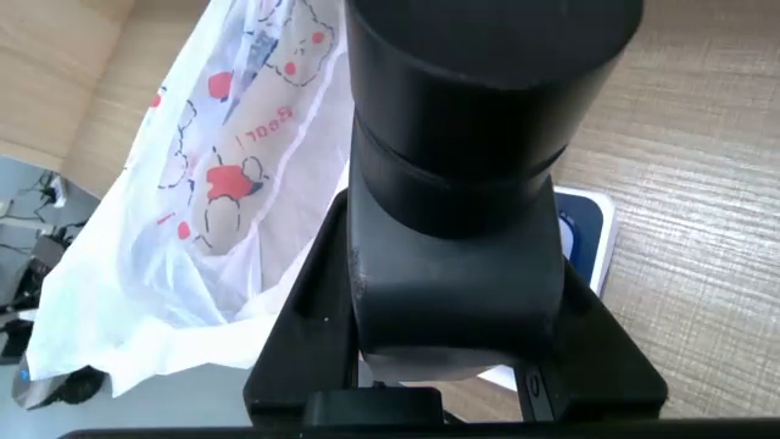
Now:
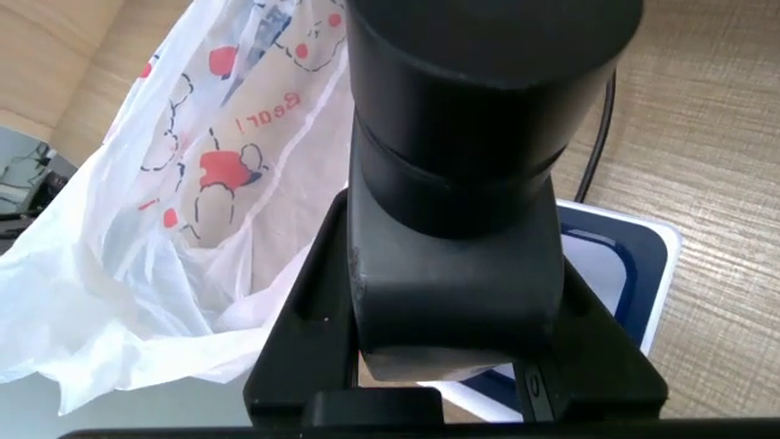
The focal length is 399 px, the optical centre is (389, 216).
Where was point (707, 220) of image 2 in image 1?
[650, 188]
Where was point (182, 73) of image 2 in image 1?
[186, 100]
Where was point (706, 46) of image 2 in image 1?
[641, 38]
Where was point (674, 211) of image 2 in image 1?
[623, 183]
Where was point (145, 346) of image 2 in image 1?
[179, 335]
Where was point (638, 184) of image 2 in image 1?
[591, 163]
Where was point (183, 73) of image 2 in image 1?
[187, 100]
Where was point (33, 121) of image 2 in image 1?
[44, 152]
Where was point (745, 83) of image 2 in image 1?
[674, 68]
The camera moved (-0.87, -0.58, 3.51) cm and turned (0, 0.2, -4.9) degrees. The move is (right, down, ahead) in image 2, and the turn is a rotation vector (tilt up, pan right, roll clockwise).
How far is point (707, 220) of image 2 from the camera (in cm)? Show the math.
In image 1: (650, 188)
Lens distortion: small
With the camera's turn undone = (650, 188) rotated by (0, -0.2, 4.9) degrees = (649, 210)
Shift in x = 649 - 707 = -58 px
Pixels from centre = 649 - 389 = 260 px
Depth = (focal length * move right - pixels from centre * move ahead) / shift = (399 * (-0.87) - 260 * 3.51) / (-58) = (-347.13 - 912.6) / (-58) = -1259.73 / (-58) = 21.7 cm
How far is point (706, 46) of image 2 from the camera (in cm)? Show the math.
In image 1: (641, 38)
Lens distortion: small
With the camera's turn undone = (641, 38) rotated by (0, -0.2, 4.9) degrees = (653, 60)
Shift in x = 653 - 706 = -53 px
Pixels from centre = 653 - 389 = 264 px
Depth = (focal length * move right - pixels from centre * move ahead) / shift = (399 * (-0.87) - 264 * 3.51) / (-53) = (-347.13 - 926.64) / (-53) = -1273.77 / (-53) = 24.0 cm
